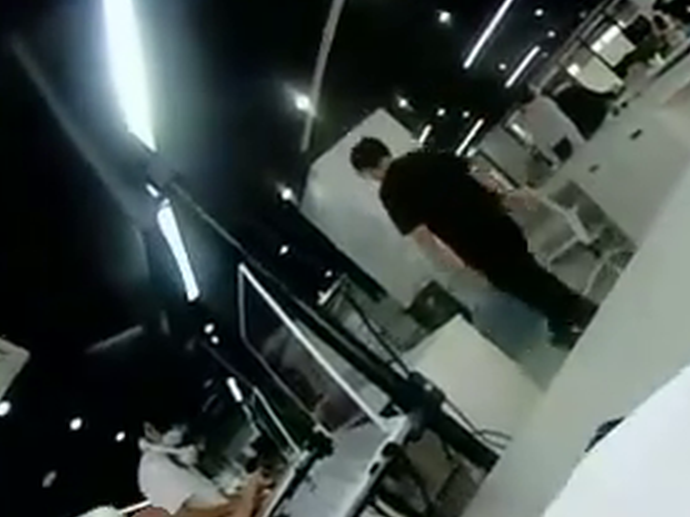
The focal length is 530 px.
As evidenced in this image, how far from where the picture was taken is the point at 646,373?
1.415 ft

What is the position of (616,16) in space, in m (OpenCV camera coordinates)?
(2.502, -2.595, 4.469)

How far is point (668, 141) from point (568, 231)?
102.1cm

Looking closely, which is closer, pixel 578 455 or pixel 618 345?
pixel 578 455

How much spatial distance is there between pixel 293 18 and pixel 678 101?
2.552m

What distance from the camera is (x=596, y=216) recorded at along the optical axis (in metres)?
2.964

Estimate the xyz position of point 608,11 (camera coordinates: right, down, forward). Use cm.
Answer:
(242.8, -264.6, 448.9)

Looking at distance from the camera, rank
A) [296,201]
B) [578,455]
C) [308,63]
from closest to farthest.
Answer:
[578,455]
[308,63]
[296,201]

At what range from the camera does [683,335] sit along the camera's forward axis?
0.418m

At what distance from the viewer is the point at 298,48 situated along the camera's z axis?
378.6 centimetres

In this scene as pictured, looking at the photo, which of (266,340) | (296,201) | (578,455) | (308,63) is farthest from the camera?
(296,201)

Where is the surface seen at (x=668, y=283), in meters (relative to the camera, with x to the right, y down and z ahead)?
(0.379, 0.021, 0.541)

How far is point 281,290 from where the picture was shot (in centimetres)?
57.3

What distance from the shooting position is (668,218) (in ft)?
2.397

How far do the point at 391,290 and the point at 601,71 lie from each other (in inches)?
118.55

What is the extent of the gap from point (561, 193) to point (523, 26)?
274.5 cm

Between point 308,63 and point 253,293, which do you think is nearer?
point 253,293

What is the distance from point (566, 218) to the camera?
299.5 cm

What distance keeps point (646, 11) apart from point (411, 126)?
270.7 centimetres

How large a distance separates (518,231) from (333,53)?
7.018 ft

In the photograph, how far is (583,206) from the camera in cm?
299.8

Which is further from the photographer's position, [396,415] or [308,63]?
[308,63]

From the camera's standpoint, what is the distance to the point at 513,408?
190.1cm
